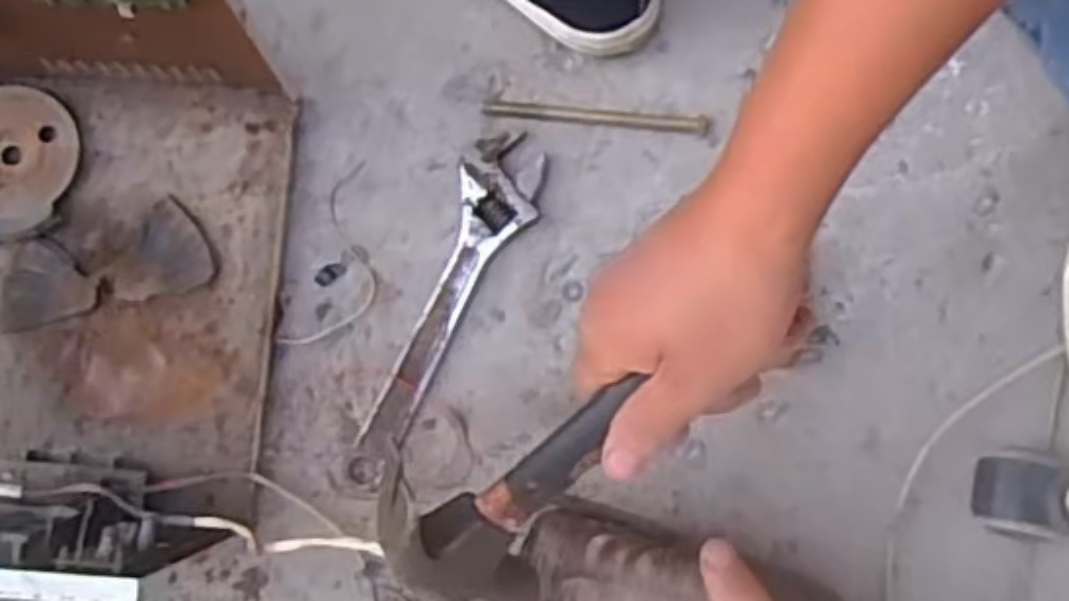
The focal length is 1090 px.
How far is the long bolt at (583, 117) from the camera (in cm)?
70.1
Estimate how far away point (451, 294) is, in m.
0.67
